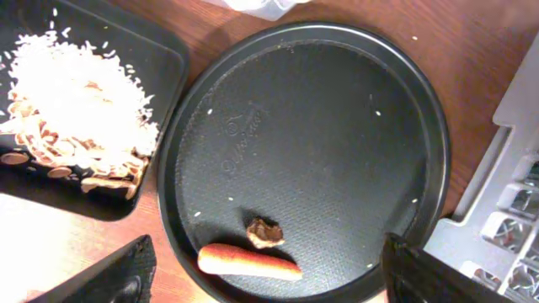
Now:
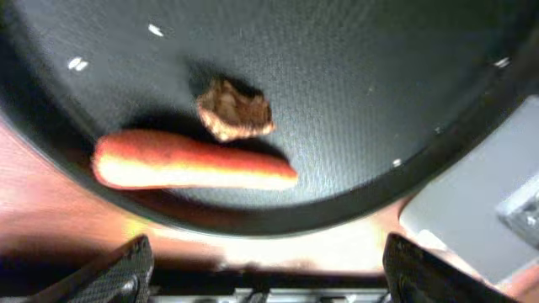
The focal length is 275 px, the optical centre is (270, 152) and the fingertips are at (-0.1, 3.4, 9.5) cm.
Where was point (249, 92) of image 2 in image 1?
[271, 223]
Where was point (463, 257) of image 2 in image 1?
out of view
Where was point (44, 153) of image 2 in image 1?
[178, 256]
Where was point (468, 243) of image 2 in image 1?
out of view
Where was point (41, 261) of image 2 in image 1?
out of view
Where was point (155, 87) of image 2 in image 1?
[227, 222]
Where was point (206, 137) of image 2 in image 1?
[250, 248]
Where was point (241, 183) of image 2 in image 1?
[269, 274]
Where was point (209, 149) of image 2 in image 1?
[252, 253]
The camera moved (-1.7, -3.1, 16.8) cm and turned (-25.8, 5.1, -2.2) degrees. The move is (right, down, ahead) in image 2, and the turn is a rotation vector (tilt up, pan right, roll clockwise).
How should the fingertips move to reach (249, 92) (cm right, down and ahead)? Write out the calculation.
Same point in image 1: (271, 223)
Lens distortion: small
Corrected for the turn = (271, 223) rotated by (25.8, -5.1, 2.2) degrees = (246, 96)
Parallax in y = 96 - 92 = 4 px, too small to triangulate
Depth by eye: about 16.7 cm
Right of the camera = (x - centre x) * depth / focal length = (249 - 270) * 16.7 / 275 = -1.3 cm
Down from the camera = (y - centre y) * depth / focal length = (92 - 152) * 16.7 / 275 = -3.6 cm
From the fingertips = (right, down, depth) - fingertips = (-1.3, -3.6, 16.7) - (-0.1, 3.4, 9.5) = (-1.2, -7.0, 7.2) cm
Would closing now pinch that exact spot? no
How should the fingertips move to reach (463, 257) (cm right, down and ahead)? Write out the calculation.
Same point in image 1: out of view, so can't triangulate
Depth by eye: about 24.8 cm
Right of the camera: about 17.7 cm
Down from the camera: about 9.7 cm
From the fingertips = (right, down, depth) - fingertips = (17.7, 9.7, 24.8) - (-0.1, 3.4, 9.5) = (17.8, 6.3, 15.3) cm
Would closing now pinch that exact spot? no
